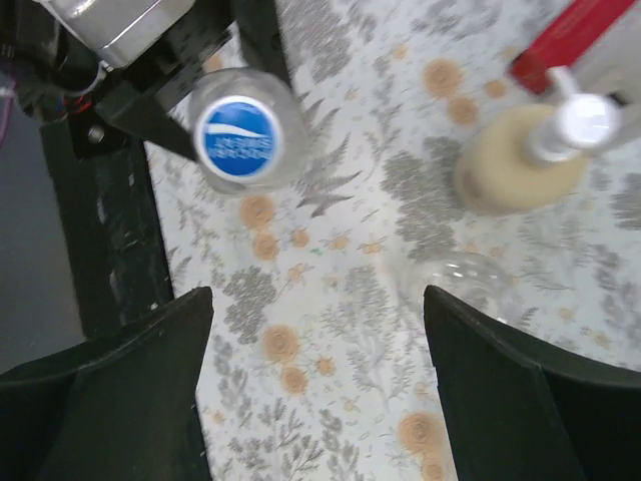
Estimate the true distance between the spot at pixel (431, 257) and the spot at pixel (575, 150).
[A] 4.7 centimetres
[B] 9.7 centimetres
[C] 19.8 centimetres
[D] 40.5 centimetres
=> [C] 19.8 centimetres
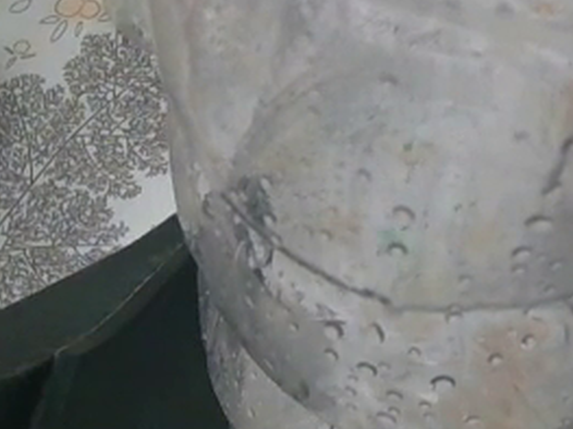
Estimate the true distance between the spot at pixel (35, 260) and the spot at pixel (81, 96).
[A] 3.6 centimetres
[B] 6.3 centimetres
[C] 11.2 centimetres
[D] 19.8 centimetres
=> [B] 6.3 centimetres
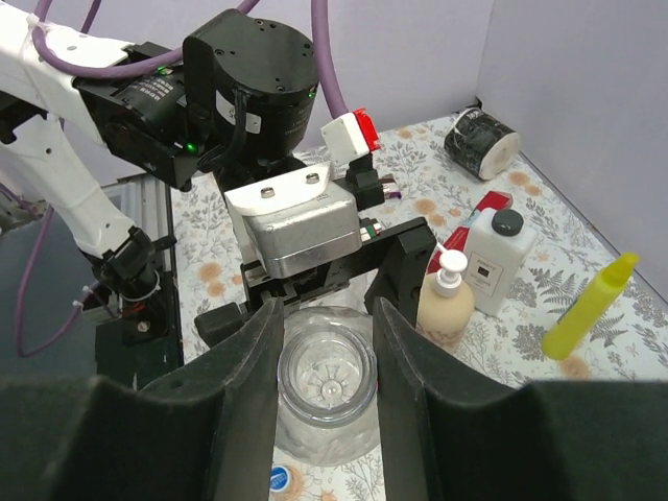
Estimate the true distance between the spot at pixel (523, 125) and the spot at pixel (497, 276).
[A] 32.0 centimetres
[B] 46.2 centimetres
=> [B] 46.2 centimetres
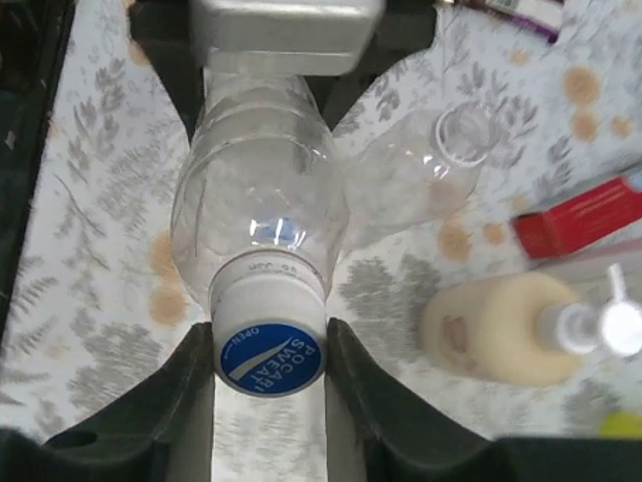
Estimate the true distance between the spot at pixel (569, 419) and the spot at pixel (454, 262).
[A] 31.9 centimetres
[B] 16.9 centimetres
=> [B] 16.9 centimetres
